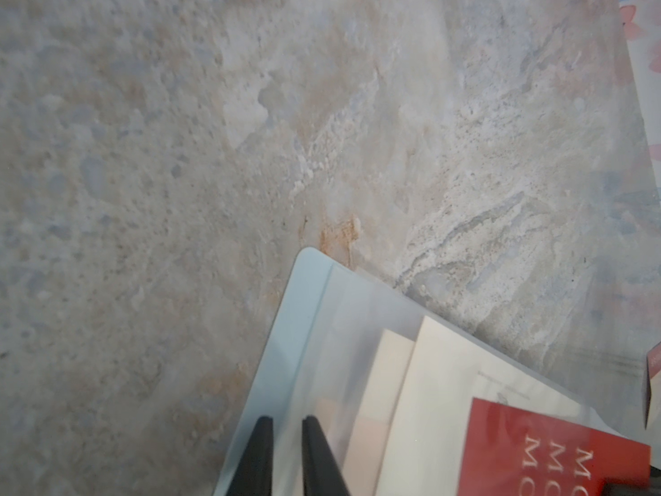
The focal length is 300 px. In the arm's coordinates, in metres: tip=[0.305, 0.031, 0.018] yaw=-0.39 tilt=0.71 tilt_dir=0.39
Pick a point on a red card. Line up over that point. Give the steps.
Red card: pixel (538, 464)
Spot straight below the gripper: (280, 419)
Gap right in the image ≈ 0.138 m
Gap up in the image ≈ -0.048 m
Image right, in the arm's axes = (cos(yaw), sin(yaw)) = (cos(-0.39), sin(-0.39)) = (0.925, -0.380)
Image up, in the arm's axes = (-sin(yaw), cos(yaw)) = (0.380, 0.925)
Move = gap right · image right + gap up · image up = 0.138 · (0.925, -0.380) + (-0.048) · (0.380, 0.925) = (0.109, -0.097) m
New position = tip + move = (0.305, 0.031) + (0.109, -0.097) = (0.414, -0.066) m
Distance to move = √(0.109² + (-0.097)²) = 0.146 m
Already lined up (within 0.02 m)? 0.146 ≥ 0.02, so no
